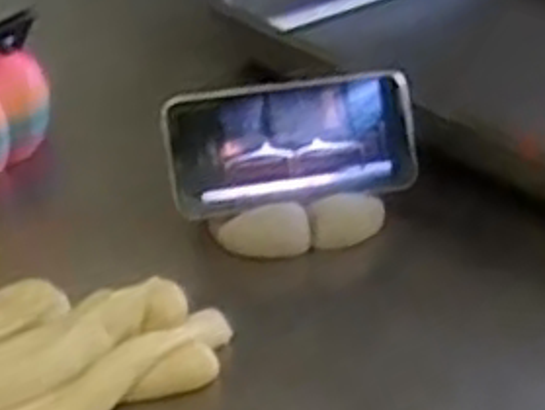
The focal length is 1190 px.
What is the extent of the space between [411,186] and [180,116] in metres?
0.155

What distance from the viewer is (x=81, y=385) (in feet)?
1.933

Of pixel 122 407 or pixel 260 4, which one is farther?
pixel 260 4

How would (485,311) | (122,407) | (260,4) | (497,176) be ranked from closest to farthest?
(122,407) < (485,311) < (497,176) < (260,4)

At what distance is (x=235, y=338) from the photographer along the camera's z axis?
26.16 inches

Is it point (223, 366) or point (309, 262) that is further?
point (309, 262)

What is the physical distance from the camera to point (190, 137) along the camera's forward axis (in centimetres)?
73.0

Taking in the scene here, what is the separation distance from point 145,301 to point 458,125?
0.253m

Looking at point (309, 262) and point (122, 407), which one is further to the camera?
point (309, 262)

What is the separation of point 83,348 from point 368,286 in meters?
0.184

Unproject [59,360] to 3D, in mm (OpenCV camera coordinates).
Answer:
(-107, 78, 594)

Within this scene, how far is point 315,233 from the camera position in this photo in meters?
0.733

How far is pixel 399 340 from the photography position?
63.2cm

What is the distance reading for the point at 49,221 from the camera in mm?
842

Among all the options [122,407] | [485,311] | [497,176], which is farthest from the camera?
[497,176]

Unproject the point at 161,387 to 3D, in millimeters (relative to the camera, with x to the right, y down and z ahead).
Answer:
(-57, 94, 604)

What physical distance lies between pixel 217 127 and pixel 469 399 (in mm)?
236

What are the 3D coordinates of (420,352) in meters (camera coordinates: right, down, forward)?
(0.079, 0.078, 0.628)

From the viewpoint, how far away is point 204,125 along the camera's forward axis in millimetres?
731

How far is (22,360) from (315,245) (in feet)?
0.710

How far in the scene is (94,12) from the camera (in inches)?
79.29

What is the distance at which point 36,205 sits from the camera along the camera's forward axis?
0.837 m

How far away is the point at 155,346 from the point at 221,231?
5.57 inches
